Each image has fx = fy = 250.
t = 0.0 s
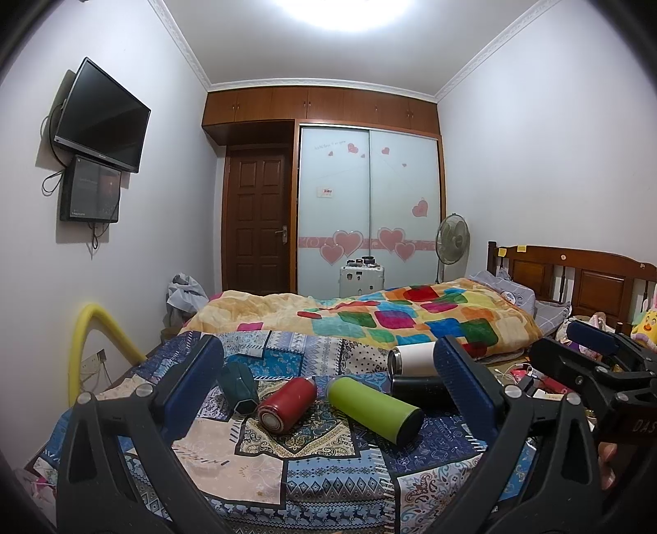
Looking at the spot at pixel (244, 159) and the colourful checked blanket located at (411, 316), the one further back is the spot at pixel (244, 159).
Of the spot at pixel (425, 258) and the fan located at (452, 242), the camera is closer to the fan located at (452, 242).
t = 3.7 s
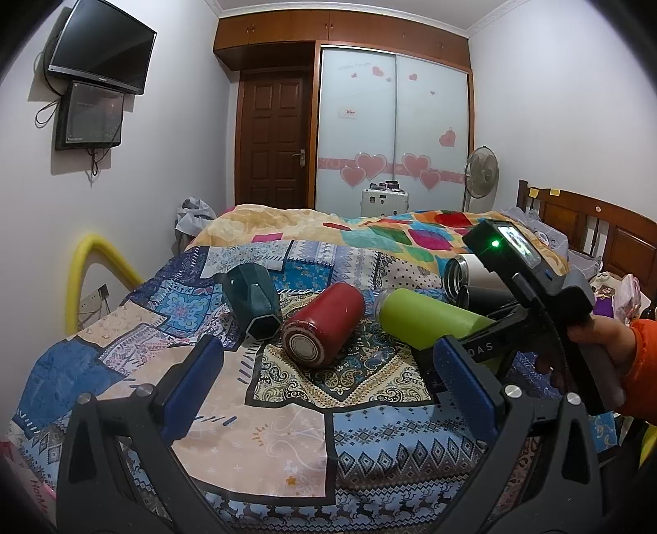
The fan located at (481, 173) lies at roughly 1.59 metres from the camera.
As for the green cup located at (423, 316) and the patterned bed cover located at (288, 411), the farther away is the green cup.
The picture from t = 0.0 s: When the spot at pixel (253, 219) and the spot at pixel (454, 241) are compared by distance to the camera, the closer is the spot at pixel (454, 241).
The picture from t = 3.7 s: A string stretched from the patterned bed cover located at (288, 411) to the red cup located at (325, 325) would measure 0.09 metres.
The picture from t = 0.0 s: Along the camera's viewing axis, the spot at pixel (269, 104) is 2.13 metres out.
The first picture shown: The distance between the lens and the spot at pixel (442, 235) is 1.87 metres.
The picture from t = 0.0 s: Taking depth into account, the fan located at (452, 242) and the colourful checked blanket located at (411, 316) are 1.16 metres apart.
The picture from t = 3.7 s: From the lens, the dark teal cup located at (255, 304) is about 0.28 metres away.
